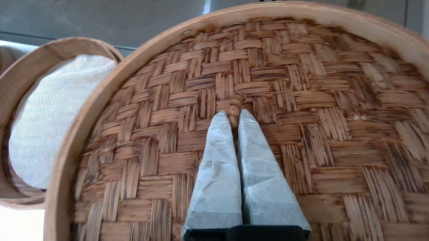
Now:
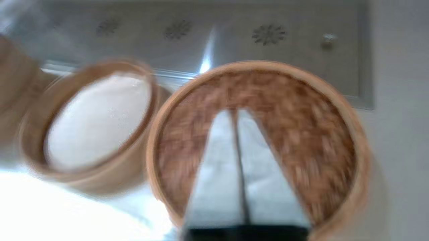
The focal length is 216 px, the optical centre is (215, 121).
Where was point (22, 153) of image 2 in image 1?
out of view
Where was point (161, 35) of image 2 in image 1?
out of view
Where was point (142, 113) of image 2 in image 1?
hidden
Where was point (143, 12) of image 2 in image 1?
out of view
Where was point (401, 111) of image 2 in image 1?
out of view
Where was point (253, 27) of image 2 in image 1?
out of view
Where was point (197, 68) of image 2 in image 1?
hidden
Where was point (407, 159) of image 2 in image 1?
out of view
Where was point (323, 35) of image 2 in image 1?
out of view
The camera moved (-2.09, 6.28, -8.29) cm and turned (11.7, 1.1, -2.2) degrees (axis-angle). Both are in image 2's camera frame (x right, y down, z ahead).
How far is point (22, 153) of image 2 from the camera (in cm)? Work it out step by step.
Same point in image 1: out of view, so can't triangulate
Depth by eye ≈ 37.6 cm
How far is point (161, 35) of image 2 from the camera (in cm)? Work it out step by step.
Same point in image 1: out of view, so can't triangulate
Depth by eye ≈ 62.8 cm
